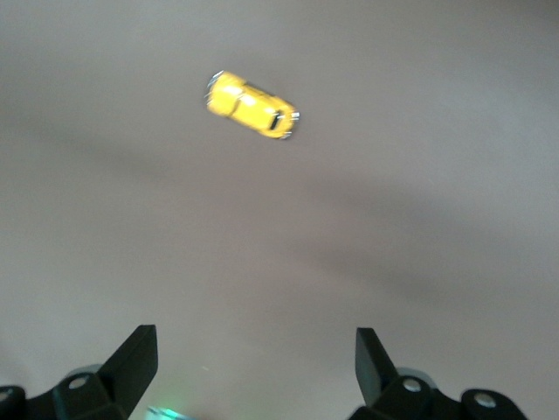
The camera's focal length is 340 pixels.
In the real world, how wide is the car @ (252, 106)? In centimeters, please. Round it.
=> Roughly 5 cm.
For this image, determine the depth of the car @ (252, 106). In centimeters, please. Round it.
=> It's 40 cm away.
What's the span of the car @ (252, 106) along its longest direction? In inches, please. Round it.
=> 5 in, roughly.
